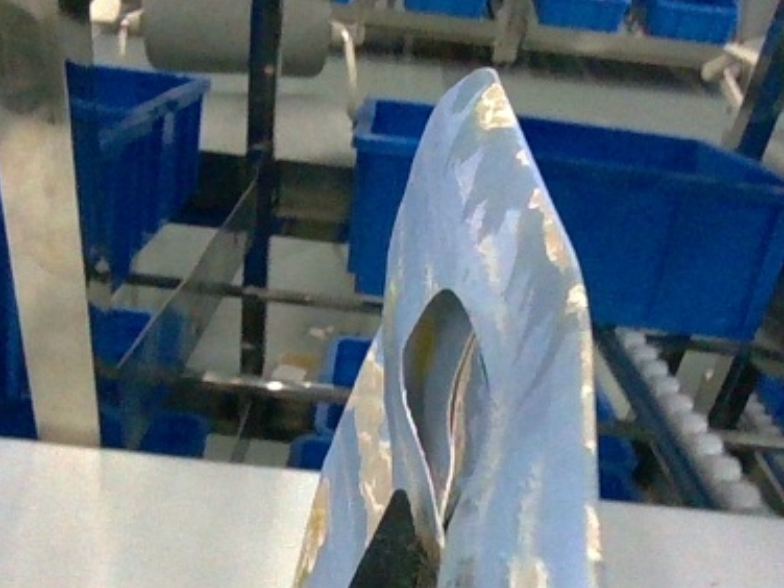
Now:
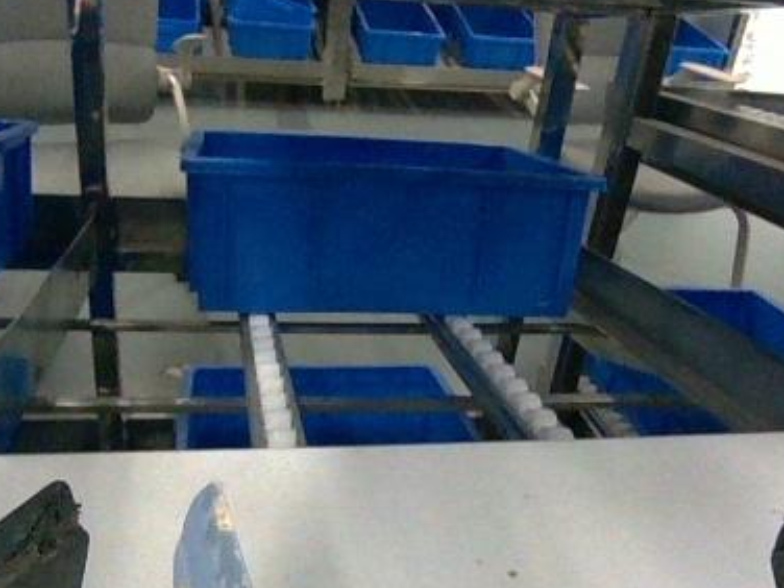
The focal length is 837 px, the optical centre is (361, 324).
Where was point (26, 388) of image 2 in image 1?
[177, 358]
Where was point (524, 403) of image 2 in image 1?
[703, 446]
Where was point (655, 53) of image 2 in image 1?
out of view
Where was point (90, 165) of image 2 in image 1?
[259, 122]
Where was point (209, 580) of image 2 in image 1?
out of view
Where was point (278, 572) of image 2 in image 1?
out of view
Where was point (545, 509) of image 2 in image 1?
out of view
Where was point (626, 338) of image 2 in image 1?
out of view
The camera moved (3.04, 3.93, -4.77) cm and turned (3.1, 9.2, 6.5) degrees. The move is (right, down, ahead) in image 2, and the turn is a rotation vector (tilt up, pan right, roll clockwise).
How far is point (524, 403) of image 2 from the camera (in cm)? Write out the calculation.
Same point in image 1: (703, 446)
Lens distortion: small
Without the rotation = (703, 446) rotated by (-3.1, -9.2, -6.5) degrees = (570, 455)
Parallax in y = 455 − 403 = 52 px
Pixels from centre = 455 − 324 = 131 px
Depth = (focal length × move down − pixels from centre × move ahead) ÷ parallax = (837 × 3.93 − 131 × (-4.77)) ÷ 52 = (3289.41 − (-624.87)) ÷ 52 = 3914.28 ÷ 52 = 75.3 cm
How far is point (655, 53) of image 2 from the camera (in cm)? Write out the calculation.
Same point in image 1: out of view, so can't triangulate
Depth by eye ≈ 109.9 cm
